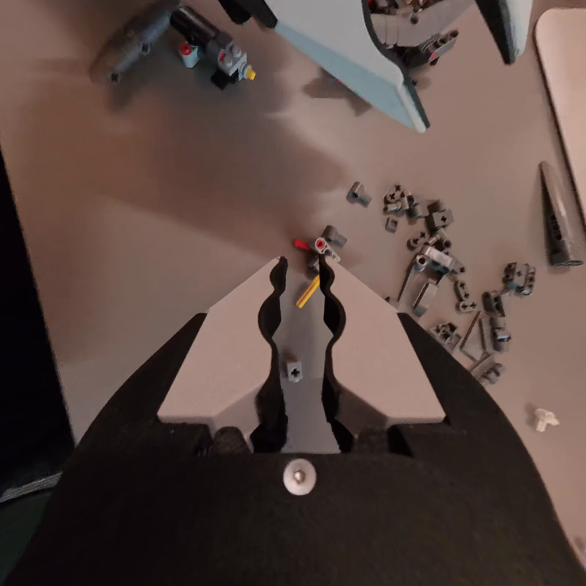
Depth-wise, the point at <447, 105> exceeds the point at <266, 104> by 0.03 metres.
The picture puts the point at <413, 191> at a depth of 0.19 metres.
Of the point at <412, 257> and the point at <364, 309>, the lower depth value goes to the point at <364, 309>.
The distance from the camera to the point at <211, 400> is 0.07 metres.
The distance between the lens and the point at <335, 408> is 0.07 metres.
